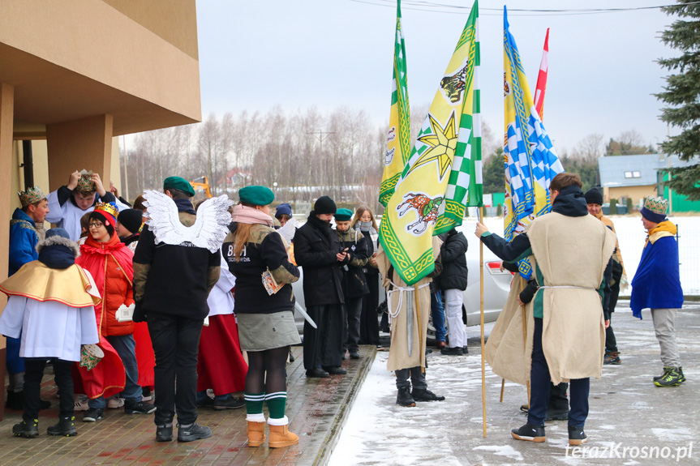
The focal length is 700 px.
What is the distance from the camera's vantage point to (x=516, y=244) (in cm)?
565

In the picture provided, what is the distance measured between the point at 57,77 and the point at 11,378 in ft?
9.78

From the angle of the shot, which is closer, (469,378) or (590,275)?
(590,275)

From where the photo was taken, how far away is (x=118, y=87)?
25.7 feet

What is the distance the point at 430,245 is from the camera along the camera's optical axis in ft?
21.0

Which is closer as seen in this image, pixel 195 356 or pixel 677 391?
pixel 195 356

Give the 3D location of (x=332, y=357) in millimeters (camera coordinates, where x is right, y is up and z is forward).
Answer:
(-208, -1459, 8156)

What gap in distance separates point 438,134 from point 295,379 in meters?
3.35

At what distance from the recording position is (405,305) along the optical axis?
679 cm

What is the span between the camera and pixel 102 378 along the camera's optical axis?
20.6 ft

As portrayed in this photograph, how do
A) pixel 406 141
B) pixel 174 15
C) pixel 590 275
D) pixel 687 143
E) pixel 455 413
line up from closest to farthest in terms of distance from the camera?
pixel 590 275, pixel 455 413, pixel 406 141, pixel 174 15, pixel 687 143

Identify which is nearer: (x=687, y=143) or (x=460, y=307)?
(x=460, y=307)

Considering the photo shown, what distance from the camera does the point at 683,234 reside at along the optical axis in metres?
22.7

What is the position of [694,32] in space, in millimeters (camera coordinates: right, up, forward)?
(9426, 5501, 19094)

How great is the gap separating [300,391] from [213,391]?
1072 mm

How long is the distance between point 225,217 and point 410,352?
91.4 inches

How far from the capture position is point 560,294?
5.49 meters

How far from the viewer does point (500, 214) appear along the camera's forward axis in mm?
53406

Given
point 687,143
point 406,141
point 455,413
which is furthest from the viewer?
point 687,143

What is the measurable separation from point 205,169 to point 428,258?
62.3 m

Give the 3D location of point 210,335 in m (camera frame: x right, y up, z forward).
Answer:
(-1.33, -0.97, 6.64)

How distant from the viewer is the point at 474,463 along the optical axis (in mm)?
5074

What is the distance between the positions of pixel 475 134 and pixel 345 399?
285cm
